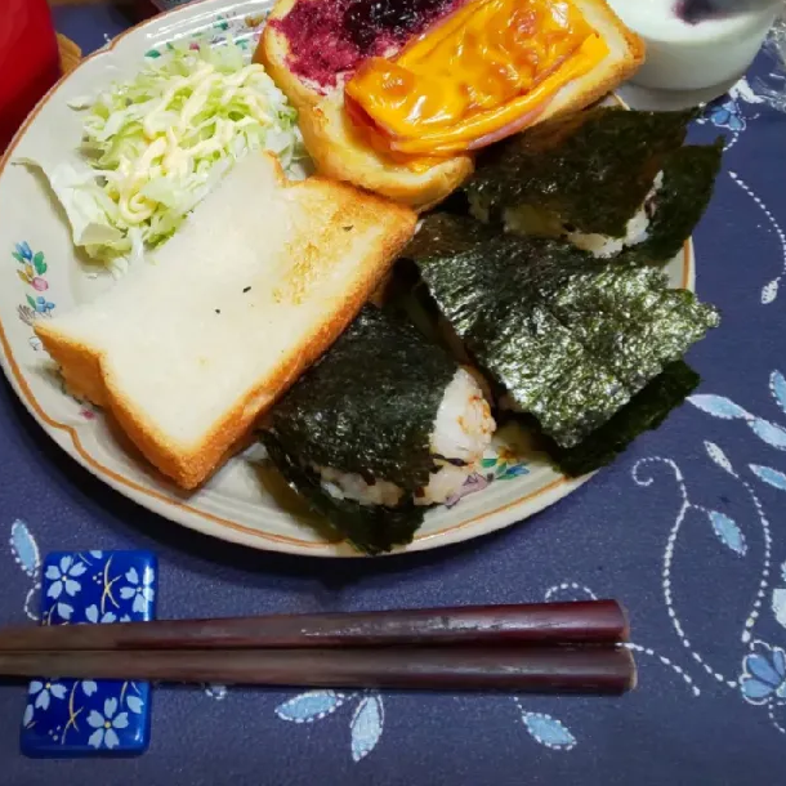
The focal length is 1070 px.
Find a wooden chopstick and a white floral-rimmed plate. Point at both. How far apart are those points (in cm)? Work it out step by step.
Wooden chopstick: pixel (291, 664), depth ≈ 29.5 cm
White floral-rimmed plate: pixel (62, 282), depth ≈ 36.1 cm
Difference in the image plane ≈ 12.9 cm
Depth difference = 36.1 − 29.5 = 6.6 cm
Distance = √(difference in the image plane² + depth difference²) = √(12.9² + 6.6²) = 14.5 cm
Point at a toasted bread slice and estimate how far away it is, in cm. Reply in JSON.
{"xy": [336, 52], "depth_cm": 38.9}
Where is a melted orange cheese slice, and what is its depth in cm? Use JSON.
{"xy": [476, 72], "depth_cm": 36.5}
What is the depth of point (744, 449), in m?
0.346
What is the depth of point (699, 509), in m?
0.334
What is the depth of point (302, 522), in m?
0.306
